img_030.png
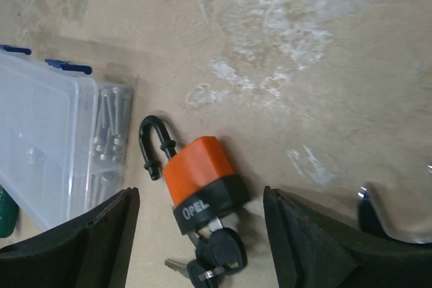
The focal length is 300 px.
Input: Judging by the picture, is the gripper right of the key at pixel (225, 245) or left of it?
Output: left
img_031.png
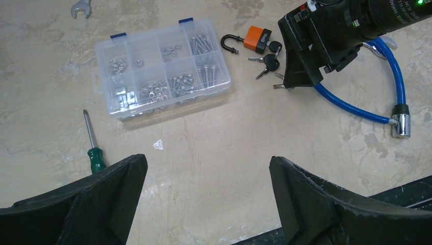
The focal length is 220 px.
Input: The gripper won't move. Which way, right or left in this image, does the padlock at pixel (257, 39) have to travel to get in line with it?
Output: left
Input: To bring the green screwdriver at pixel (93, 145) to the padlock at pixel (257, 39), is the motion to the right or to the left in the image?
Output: right
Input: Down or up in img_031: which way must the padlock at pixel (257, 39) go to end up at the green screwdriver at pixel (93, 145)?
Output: down
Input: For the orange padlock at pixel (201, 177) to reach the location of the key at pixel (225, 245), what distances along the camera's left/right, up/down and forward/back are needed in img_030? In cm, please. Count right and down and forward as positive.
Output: 1.2, 3.6, -0.1
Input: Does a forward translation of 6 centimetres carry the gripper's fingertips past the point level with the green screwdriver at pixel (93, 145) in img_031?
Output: No.
